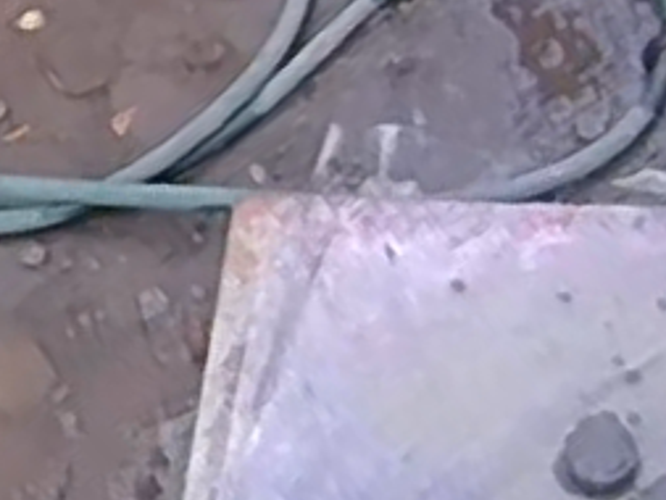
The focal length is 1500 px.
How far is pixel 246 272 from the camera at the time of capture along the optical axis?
1010 millimetres

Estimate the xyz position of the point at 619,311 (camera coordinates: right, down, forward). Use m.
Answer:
(0.181, 0.039, 0.938)

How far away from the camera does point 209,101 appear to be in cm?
115.2

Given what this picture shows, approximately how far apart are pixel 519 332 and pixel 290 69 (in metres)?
0.326

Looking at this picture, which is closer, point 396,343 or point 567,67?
point 396,343

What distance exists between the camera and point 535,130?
3.620ft

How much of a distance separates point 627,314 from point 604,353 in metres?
0.031

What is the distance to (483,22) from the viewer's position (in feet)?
3.779

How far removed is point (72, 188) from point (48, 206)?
0.097 ft

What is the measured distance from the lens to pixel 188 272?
43.11 inches

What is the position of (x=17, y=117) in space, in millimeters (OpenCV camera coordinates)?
(-243, -102, 1188)

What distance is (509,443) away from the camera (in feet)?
3.011

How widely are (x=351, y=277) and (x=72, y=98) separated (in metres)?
0.322

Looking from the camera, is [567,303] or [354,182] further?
[354,182]

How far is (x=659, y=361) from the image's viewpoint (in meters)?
0.906

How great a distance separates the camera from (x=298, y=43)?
46.23 inches

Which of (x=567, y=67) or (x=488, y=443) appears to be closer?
(x=488, y=443)

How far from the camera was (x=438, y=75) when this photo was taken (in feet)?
3.723

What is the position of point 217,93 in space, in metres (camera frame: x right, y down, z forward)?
(-0.088, -0.119, 1.160)

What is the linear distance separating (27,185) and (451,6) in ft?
1.135

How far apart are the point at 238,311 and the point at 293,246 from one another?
0.192ft
